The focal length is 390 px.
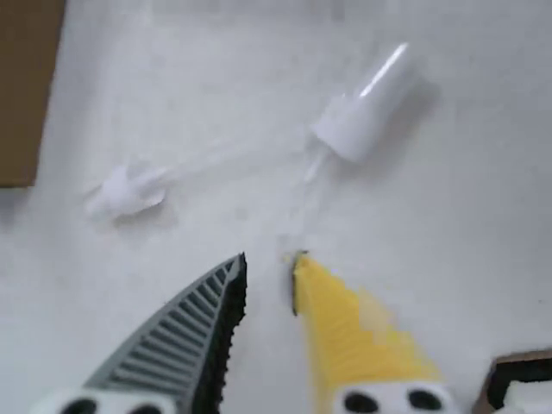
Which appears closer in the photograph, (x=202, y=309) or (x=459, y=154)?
(x=202, y=309)

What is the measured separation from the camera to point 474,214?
144 millimetres

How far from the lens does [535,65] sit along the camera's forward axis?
133 millimetres

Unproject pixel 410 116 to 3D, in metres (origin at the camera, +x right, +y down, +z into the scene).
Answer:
(0.051, -0.035, 0.149)

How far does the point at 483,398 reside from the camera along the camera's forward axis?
5.81 inches

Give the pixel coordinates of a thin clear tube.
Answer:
[366, 107]

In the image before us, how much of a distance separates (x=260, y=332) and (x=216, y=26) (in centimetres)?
14.1

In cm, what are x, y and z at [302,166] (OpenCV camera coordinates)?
(1.1, -1.8, 16.6)

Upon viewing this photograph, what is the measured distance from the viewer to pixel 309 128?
163mm

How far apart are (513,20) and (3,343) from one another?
0.330 meters

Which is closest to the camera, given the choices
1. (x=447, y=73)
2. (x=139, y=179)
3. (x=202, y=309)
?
(x=202, y=309)

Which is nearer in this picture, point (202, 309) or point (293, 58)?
point (202, 309)

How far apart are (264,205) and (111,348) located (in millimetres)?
126

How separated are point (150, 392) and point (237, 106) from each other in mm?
129

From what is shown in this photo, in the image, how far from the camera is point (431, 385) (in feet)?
0.249

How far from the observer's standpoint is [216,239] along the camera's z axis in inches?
7.32

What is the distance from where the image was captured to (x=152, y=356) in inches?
3.40

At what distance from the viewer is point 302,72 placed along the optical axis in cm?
16.3
